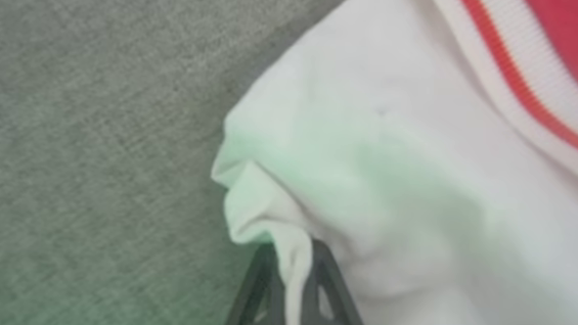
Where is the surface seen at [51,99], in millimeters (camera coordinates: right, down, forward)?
(-56, -15, 120)

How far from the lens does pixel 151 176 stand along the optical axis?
0.388 ft

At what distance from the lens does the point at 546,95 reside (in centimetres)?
11.0

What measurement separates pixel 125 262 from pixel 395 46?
0.08 m

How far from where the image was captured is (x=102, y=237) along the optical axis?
11.4cm

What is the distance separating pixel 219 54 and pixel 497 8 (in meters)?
0.07

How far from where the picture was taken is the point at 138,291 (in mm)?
112

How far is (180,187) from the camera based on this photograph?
119 mm

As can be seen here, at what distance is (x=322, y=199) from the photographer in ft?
0.34

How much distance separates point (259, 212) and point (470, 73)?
5.6cm

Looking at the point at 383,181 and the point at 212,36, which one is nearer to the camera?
the point at 383,181

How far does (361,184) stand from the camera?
10.3 cm

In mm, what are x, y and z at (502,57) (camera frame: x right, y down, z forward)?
(46, -23, 108)

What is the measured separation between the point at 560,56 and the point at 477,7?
0.070 ft

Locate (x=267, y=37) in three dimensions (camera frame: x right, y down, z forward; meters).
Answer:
(-0.006, -0.032, 0.131)

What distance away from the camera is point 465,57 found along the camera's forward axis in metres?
0.11

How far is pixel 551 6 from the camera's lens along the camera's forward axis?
106mm

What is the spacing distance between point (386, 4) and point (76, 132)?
0.254 feet
